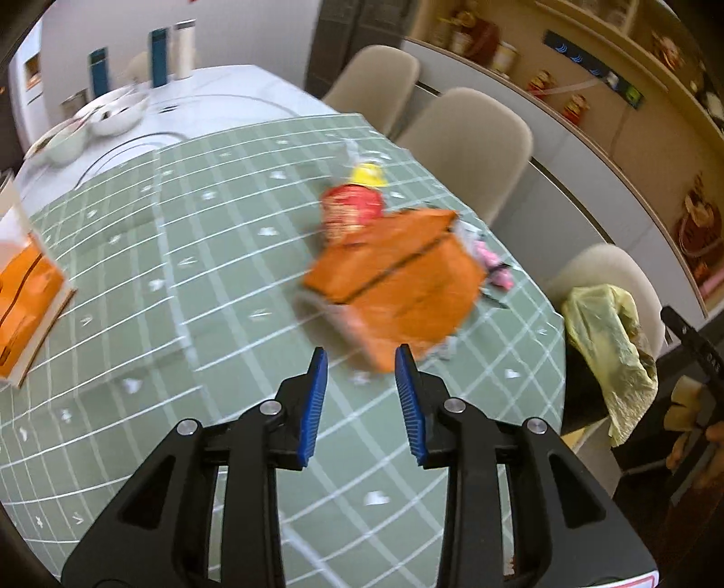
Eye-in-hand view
Prompt: Check if the blurred orange carton at (398, 281) is closer to camera than the surface at (173, 173). Answer in JSON.
Response: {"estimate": true}

Prompt: Where along the depth axis is the yellow scrap at (370, 175), counting from the camera? Report lengths in inches. Answer in JSON.
Response: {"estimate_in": 13.9}

Prompt: What margin of depth does the surface at (291, 197) have over the red packet at (350, 210)? Report lengths in inches. Answer in JSON.
Response: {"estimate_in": 3.0}

Prompt: Now find how far the blurred orange carton at (398, 281) is from the yellow scrap at (370, 175). Report lengths in inches. Answer in JSON.
Response: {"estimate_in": 7.6}

Prompt: Is the surface at (162, 130) or is the surface at (268, 302) the farther one from the camera? Answer in JSON.
Response: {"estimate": "surface at (162, 130)"}

Prompt: Find the difference in distance from the camera, the surface at (503, 145) versus the surface at (261, 436). Report lengths in inches. Answer in JSON.
Response: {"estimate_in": 25.2}

Prompt: Farther one, the surface at (531, 255) or the worktop at (190, 281)? Answer in JSON.
Response: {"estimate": "surface at (531, 255)"}

